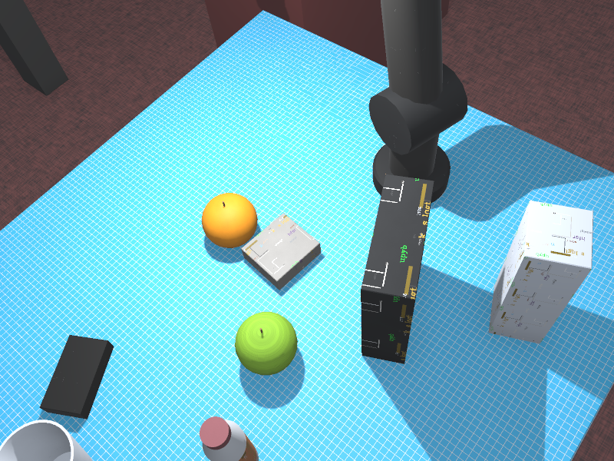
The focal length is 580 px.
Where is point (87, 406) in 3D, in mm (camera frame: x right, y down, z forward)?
(-283, 225, 744)

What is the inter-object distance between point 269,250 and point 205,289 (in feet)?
0.356

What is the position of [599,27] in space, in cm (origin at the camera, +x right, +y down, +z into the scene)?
(97.0, -67.3, 191.8)

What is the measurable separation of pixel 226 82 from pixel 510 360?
678 millimetres

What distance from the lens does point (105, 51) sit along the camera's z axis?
2068 millimetres

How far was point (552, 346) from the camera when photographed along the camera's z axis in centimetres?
74.8

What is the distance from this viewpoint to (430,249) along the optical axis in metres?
0.839

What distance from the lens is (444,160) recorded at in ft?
2.884

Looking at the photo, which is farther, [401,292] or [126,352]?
[126,352]

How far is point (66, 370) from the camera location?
762 mm

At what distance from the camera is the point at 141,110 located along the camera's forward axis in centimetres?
189.4

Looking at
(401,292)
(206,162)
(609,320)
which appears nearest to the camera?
(401,292)

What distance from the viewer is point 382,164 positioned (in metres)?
0.885

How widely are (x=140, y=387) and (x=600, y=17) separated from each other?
1921mm

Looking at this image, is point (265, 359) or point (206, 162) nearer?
point (265, 359)

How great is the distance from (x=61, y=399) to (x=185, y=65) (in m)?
1.477

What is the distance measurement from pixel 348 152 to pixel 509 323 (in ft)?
1.244

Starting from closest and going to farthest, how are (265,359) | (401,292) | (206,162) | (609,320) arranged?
(401,292) < (265,359) < (609,320) < (206,162)

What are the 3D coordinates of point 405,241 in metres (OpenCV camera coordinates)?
(0.106, 0.012, 0.624)

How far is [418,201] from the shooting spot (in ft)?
2.133

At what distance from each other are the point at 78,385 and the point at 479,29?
5.699 feet

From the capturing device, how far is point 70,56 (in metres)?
2.068

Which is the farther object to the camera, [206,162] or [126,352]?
[206,162]
